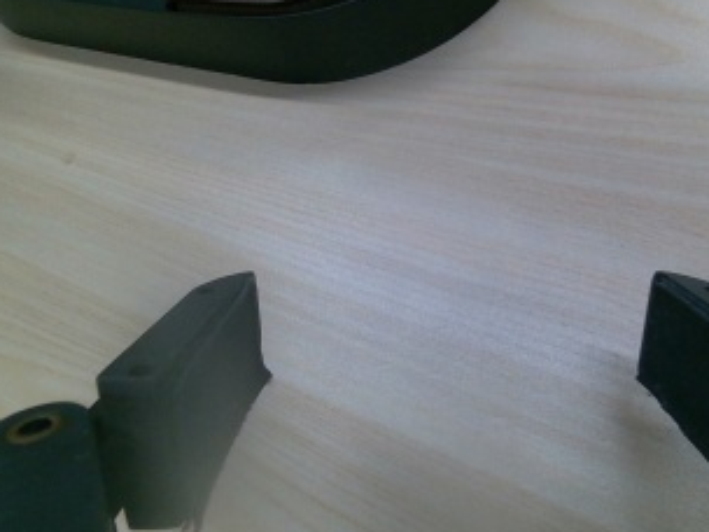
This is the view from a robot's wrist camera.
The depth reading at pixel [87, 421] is 7 centimeters.
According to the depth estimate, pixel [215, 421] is 8 centimeters from the camera.
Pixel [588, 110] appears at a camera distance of 14 centimeters.
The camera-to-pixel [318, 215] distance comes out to 16 centimeters.
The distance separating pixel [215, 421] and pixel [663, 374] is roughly 8 centimeters.
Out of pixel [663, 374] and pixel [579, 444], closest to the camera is pixel [663, 374].
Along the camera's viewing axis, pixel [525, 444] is 12 centimeters out.
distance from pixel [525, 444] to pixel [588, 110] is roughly 10 centimeters
